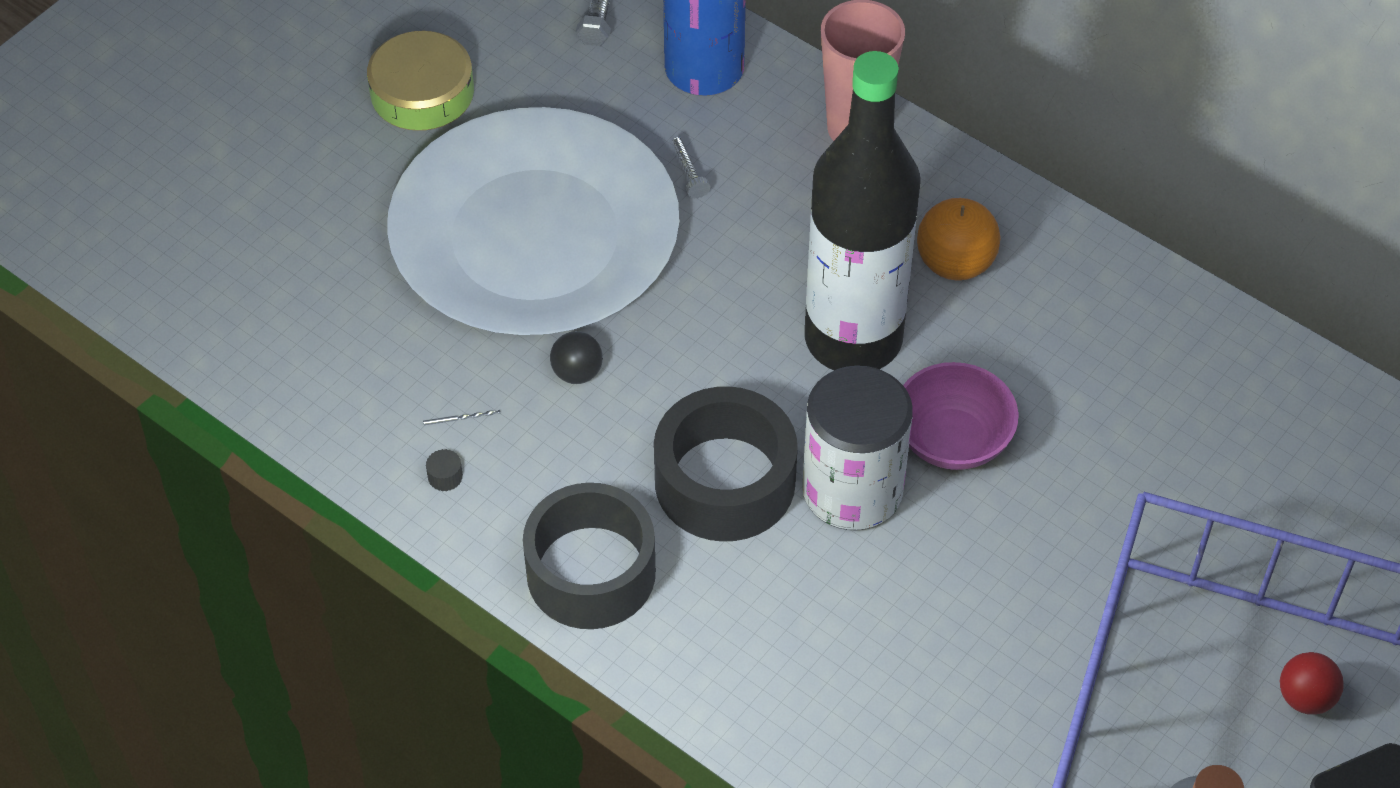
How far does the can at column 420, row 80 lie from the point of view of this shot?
2.02 metres.
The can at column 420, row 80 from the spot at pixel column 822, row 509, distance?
0.51 metres.
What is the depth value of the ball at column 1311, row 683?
1.69 metres.
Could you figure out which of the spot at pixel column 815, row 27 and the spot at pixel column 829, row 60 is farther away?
The spot at pixel column 815, row 27.
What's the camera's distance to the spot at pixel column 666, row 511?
1.82 metres.
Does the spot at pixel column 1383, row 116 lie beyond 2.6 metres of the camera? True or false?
False.
